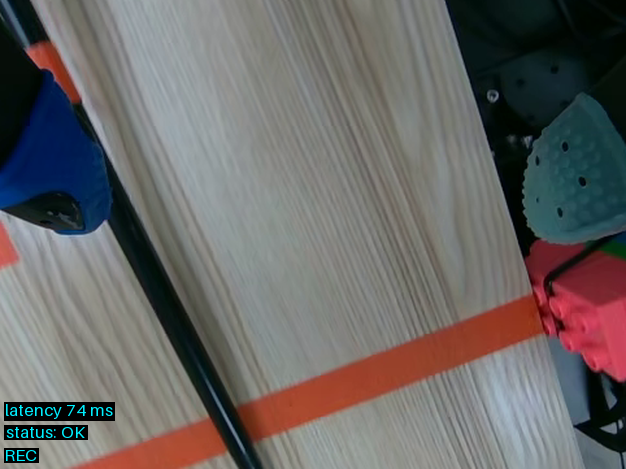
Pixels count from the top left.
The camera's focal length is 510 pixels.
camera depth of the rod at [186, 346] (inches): 8.1
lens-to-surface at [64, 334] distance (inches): 8.2
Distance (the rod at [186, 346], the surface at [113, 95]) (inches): 4.1
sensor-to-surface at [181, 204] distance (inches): 8.0
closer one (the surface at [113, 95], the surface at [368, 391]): surface at [113, 95]
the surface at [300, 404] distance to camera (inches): 8.9
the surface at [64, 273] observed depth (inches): 8.0
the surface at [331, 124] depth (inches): 8.0
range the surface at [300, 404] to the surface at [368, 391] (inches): 1.2
